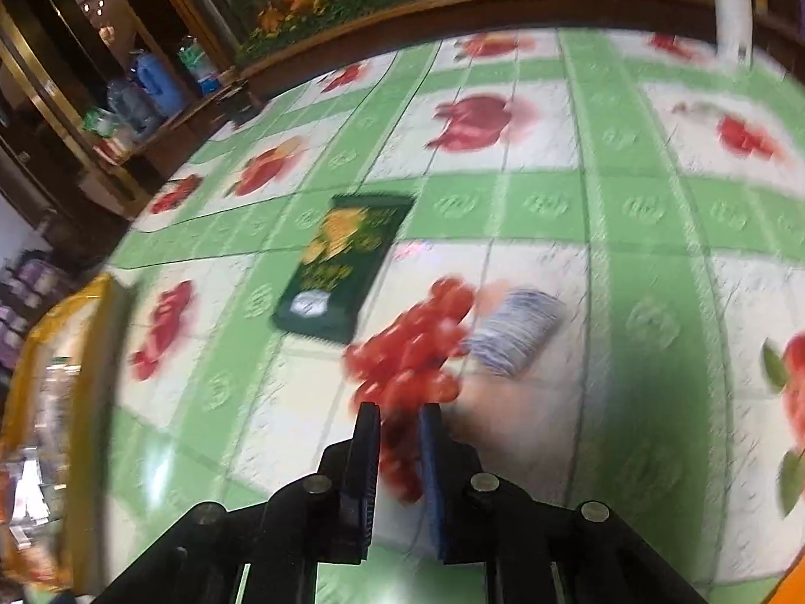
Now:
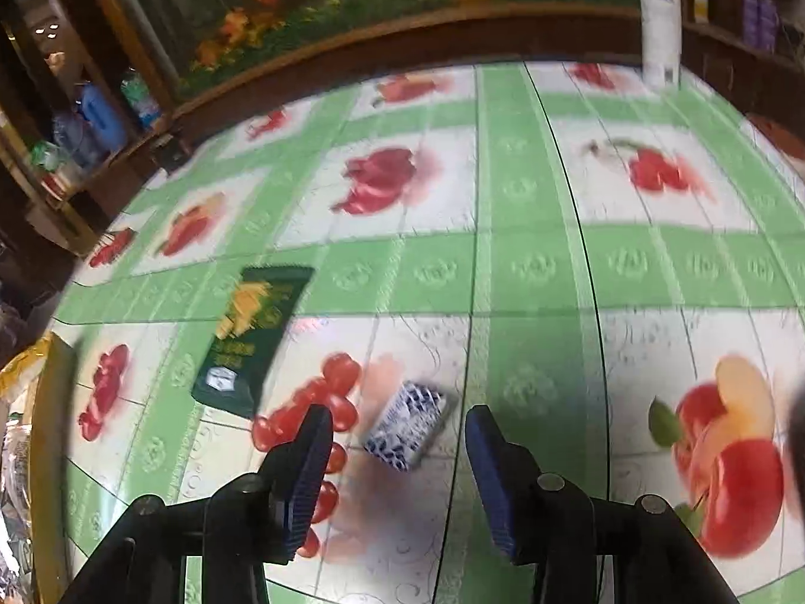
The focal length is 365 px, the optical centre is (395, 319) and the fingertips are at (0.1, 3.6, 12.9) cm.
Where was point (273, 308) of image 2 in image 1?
[370, 232]
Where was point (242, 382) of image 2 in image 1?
[336, 305]
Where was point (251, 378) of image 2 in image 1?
[346, 301]
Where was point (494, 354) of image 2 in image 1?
[615, 284]
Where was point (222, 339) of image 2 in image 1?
[311, 264]
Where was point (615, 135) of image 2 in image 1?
[699, 100]
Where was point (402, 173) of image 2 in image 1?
[498, 117]
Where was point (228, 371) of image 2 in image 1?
[319, 293]
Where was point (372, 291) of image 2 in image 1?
[480, 218]
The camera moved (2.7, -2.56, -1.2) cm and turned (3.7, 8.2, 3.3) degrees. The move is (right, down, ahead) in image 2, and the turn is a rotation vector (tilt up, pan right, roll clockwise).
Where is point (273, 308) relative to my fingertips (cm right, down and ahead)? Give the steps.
Same point in image 1: (370, 232)
Lens distortion: small
Corrected for the turn = (370, 232) rotated by (-3.7, -8.2, -3.3) degrees = (313, 258)
Parallax in y = 258 - 308 = -50 px
Pixels from centre = 258 - 319 = -61 px
Depth = (focal length · move down - pixels from centre · move ahead) / parallax = (365 · (-2.56) - (-61) · (-1.2)) / (-50) = (-934.4 - 73.2) / (-50) = -1007.6 / (-50) = 20.2 cm
Right of the camera ≈ -7.1 cm
Down from the camera ≈ -0.7 cm
From the fingertips = (right, down, depth) - fingertips = (-7.1, -0.7, 20.2) - (0.1, 3.6, 12.9) = (-7.2, -4.3, 7.3) cm
Between the fingers? no
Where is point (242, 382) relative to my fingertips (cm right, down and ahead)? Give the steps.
Same point in image 1: (336, 305)
Lens distortion: too large to triangulate
Estimated depth ≈ 17.2 cm
Right of the camera ≈ -7.8 cm
Down from the camera ≈ 3.2 cm
From the fingertips = (right, down, depth) - fingertips = (-7.8, 3.2, 17.2) - (0.1, 3.6, 12.9) = (-7.9, -0.4, 4.3) cm
Between the fingers? no
